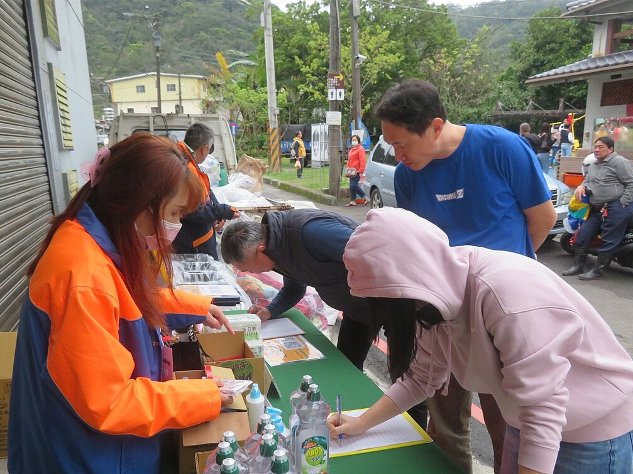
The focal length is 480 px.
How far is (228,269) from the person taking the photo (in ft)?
10.9

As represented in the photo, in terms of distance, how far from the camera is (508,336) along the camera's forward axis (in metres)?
1.05

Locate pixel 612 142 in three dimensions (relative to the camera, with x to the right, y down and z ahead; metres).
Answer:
(3.35, -1.08, 5.59)

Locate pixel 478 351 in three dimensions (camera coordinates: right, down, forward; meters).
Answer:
(0.39, 0.27, 1.16)

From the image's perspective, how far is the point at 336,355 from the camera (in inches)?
86.5

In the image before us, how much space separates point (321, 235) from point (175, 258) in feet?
5.40

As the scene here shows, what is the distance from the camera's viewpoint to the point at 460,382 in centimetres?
137

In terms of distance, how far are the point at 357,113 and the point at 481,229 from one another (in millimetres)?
10281

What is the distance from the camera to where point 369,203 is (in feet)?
33.3

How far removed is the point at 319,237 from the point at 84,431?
48.4 inches

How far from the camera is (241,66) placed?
3025 cm

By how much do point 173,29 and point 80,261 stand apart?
152 ft

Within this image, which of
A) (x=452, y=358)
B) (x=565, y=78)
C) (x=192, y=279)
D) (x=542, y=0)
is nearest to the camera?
(x=452, y=358)

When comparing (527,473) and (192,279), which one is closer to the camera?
(527,473)

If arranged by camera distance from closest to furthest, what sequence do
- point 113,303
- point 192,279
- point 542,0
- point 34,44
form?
point 113,303, point 192,279, point 34,44, point 542,0

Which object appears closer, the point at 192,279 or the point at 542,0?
the point at 192,279

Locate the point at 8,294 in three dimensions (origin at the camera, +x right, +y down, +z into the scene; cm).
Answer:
(-181, 34, 275)

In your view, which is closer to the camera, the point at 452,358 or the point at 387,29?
the point at 452,358

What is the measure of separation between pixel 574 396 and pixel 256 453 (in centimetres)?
77

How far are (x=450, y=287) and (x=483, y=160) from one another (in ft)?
4.01

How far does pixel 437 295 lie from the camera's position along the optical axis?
107 centimetres

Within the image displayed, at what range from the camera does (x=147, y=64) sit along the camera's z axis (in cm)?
4490

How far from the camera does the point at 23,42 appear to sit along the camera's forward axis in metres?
3.48
